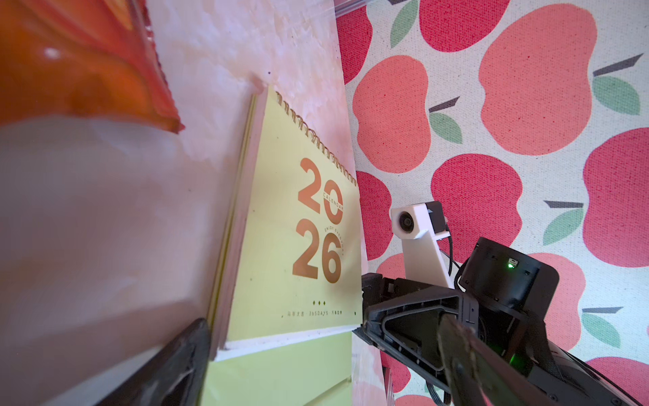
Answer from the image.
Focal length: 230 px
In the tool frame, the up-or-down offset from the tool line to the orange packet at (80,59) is four inches up.
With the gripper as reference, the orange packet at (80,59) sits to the left.
